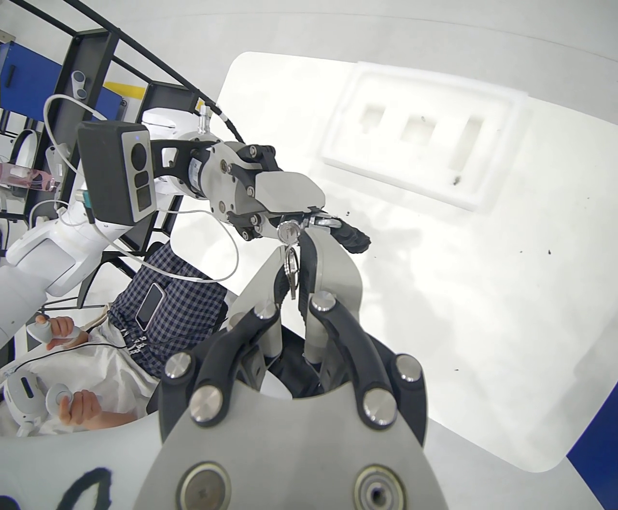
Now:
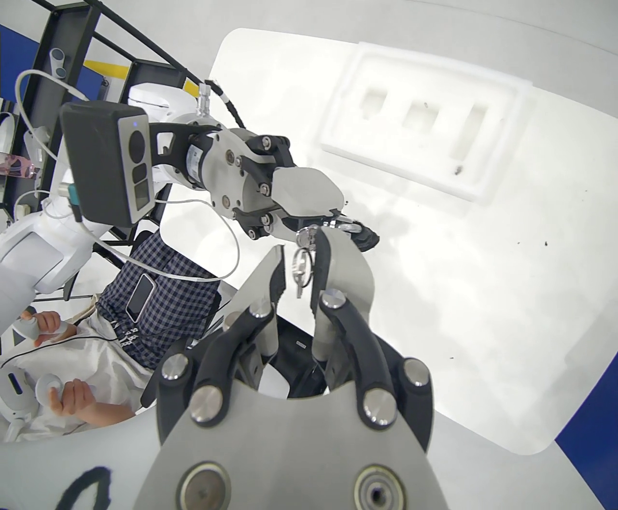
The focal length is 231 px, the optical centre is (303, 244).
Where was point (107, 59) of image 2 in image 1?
[126, 80]
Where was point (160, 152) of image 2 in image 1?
[165, 165]
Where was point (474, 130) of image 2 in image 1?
[471, 141]
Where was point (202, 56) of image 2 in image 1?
[215, 77]
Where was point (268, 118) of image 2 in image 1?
[273, 134]
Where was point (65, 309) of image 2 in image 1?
[78, 317]
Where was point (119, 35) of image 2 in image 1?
[138, 58]
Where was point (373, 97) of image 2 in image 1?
[372, 113]
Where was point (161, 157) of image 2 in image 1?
[166, 169]
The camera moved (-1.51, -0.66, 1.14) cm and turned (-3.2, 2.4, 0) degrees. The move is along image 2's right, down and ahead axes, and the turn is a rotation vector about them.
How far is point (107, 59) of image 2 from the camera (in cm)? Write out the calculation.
Match in image 1: (126, 80)
Lens distortion: too large to triangulate
Depth by eye ≈ 161.1 cm
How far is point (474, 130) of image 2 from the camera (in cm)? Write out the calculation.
Match in image 1: (471, 141)
Lens distortion: too large to triangulate
Depth by eye ≈ 36.8 cm
